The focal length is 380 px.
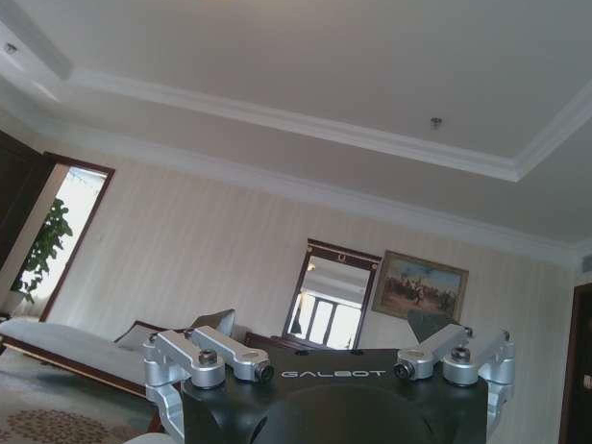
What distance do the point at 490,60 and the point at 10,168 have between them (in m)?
4.541

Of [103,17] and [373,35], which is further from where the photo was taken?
[103,17]

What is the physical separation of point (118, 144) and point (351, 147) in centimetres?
282.2

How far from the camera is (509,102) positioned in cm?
226.8

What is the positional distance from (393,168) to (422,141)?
0.370 meters

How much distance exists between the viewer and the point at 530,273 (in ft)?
11.655

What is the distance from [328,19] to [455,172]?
1.584 metres

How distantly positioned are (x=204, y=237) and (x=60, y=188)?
198.7 cm

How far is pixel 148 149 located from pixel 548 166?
3.865m

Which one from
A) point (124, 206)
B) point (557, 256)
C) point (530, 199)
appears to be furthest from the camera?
point (124, 206)

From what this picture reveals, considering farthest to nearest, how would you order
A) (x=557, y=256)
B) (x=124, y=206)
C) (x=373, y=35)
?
(x=124, y=206) → (x=557, y=256) → (x=373, y=35)

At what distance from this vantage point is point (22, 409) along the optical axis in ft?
7.925

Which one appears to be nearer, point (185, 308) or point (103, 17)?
point (103, 17)

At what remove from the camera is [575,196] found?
9.199 ft

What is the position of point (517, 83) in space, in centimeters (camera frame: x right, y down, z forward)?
(124.7, -78.2, 211.4)

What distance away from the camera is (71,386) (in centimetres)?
312.7

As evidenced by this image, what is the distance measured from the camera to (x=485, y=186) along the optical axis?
120.52 inches

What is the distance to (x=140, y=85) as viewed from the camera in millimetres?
3329

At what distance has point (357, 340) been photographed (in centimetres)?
347.2

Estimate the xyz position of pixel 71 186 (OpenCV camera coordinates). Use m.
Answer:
(-2.613, -0.407, 4.433)

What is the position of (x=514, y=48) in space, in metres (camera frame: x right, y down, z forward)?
(1.109, -0.880, 1.908)

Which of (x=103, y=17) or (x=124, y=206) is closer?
(x=103, y=17)

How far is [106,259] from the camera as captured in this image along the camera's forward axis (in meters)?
3.962
